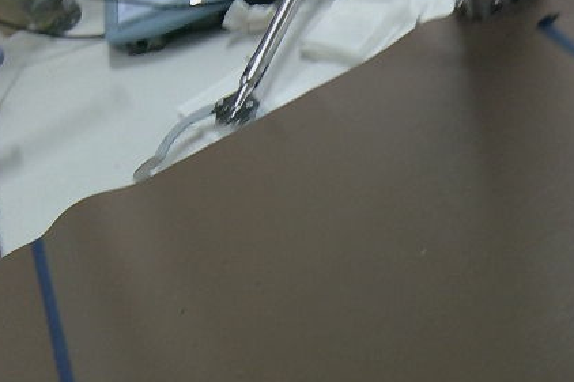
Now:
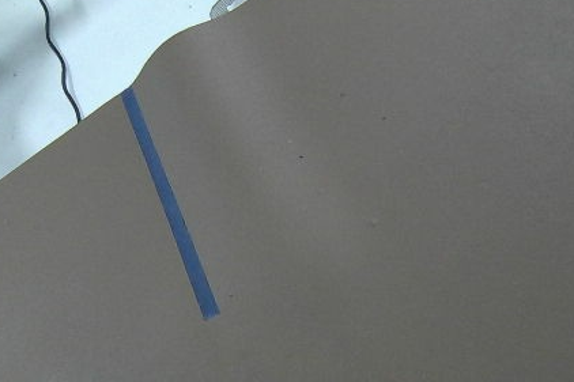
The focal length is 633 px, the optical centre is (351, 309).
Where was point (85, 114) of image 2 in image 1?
[4, 253]
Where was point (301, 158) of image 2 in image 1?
[182, 312]
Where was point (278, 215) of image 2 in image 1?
[155, 361]
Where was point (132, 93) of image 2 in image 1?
[42, 243]
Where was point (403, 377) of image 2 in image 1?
out of view
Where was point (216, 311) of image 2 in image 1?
out of view
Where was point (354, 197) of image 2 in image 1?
[223, 350]
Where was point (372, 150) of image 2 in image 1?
[243, 309]
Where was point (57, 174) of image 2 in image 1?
out of view
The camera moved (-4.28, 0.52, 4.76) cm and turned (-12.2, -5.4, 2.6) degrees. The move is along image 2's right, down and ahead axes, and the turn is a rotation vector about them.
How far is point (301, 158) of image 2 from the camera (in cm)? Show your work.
In image 1: (182, 312)
Lens distortion: small
Corrected for the turn = (182, 312) rotated by (12.2, 5.4, -2.6) degrees = (239, 183)
Disparity in x = 239 - 301 = -62 px
Pixels from centre = 239 - 351 = -112 px
Depth = (focal length × move right - pixels from centre × move ahead) / disparity = (633 × (-4.28) - (-112) × 4.76) / (-62) = (-2709.24 - (-533.12)) / (-62) = -2176.12 / (-62) = 35.1 cm
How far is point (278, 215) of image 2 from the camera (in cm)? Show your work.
In image 1: (155, 361)
Lens distortion: small
Corrected for the turn = (155, 361) rotated by (12.2, 5.4, -2.6) degrees = (218, 233)
Disparity in x = 218 - 278 = -60 px
Pixels from centre = 218 - 351 = -133 px
Depth = (focal length × move right - pixels from centre × move ahead) / disparity = (633 × (-4.28) - (-133) × 4.76) / (-60) = (-2709.24 - (-633.08)) / (-60) = -2076.16 / (-60) = 34.6 cm
